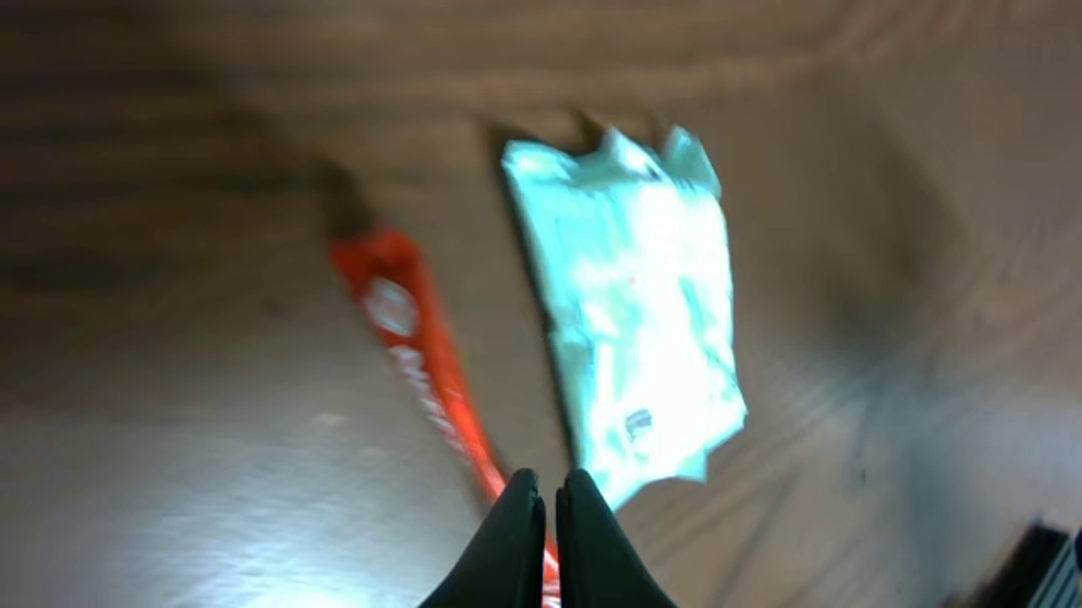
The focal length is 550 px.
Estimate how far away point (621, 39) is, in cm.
21.1
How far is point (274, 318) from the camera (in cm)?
15.0
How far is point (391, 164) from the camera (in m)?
0.17
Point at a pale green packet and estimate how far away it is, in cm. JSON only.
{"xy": [617, 205], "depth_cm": 17.5}
